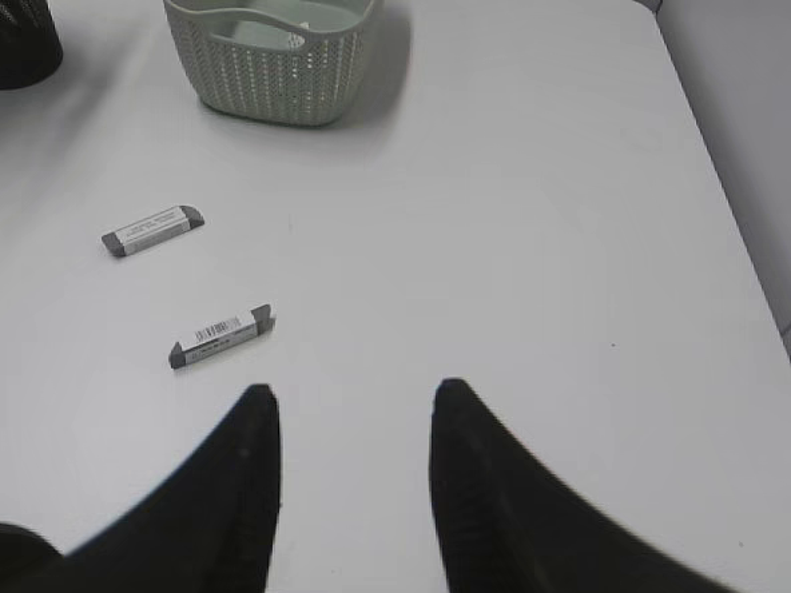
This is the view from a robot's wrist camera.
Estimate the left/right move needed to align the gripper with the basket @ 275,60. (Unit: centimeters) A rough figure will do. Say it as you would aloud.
left by five centimetres

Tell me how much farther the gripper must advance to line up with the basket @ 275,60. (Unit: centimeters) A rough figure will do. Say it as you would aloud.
thirty-eight centimetres

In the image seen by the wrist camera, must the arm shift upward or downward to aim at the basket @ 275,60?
up

